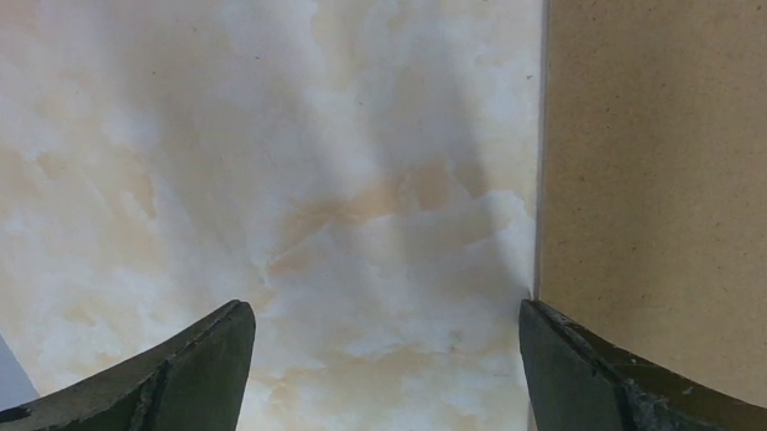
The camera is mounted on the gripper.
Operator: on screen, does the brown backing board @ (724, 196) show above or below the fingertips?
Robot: above
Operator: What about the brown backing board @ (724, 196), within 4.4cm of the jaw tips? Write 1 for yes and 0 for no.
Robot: 0
